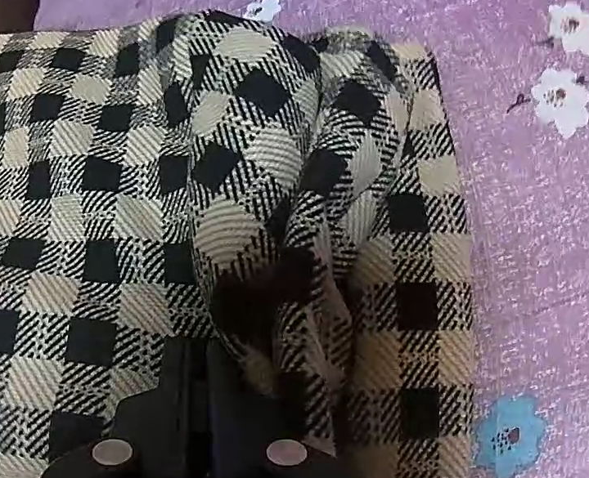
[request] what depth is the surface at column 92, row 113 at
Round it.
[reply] 0.15 m
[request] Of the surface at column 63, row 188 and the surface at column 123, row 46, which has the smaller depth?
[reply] the surface at column 63, row 188
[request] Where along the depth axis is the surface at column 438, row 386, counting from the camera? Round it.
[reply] 0.12 m
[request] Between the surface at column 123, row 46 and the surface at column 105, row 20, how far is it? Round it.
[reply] 0.15 m
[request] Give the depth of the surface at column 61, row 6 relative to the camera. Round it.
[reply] 0.33 m
